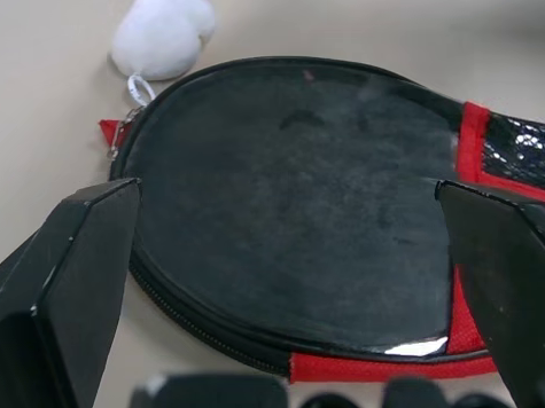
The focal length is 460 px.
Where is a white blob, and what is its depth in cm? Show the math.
Position in the image: (165, 30)
Edges: (125, 17), (199, 54)
Span in pixels = sqrt((199 - 125)^2 + (54 - 17)^2) = 83 px
True span: about 4.7 cm
Depth = focal length * true span / span in pixels = 460 * 4.7 / 83 = 26.0 cm
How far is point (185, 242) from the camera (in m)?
0.181
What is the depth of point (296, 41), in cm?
30.7
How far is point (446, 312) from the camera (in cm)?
15.9
